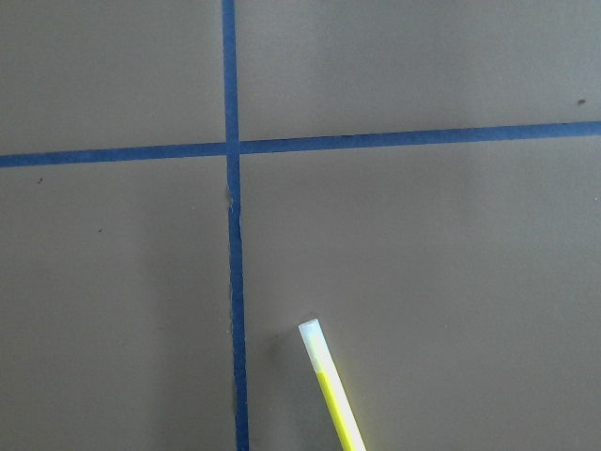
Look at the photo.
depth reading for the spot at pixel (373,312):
13 in
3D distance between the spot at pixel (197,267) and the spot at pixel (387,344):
6 in
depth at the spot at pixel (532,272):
13 in
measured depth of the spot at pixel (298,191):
13 in
